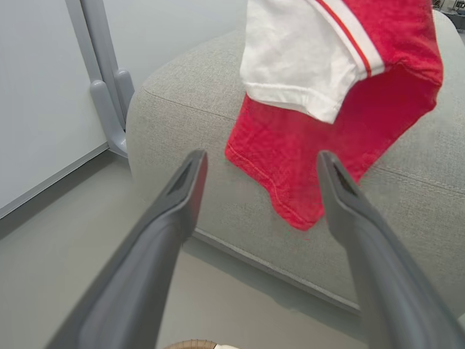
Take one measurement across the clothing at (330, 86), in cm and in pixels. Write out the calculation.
Physical size ≈ 17.1 cm
Edges: (242, 78), (435, 97)
Size in pixels = sqrt((435 - 242)^2 + (97 - 78)^2) = 194 px
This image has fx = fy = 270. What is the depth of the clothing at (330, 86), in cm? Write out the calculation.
Distance from the camera = focal length * physical size / size in pixels = 270 * 17.1 / 194 = 23.8 cm
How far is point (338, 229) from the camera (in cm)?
8.7
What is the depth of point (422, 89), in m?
0.226
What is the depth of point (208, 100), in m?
0.367
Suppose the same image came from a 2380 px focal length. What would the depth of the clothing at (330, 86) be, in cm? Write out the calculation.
Distance from the camera = focal length * physical size / size in pixels = 2380 * 17.1 / 194 = 209.8 cm
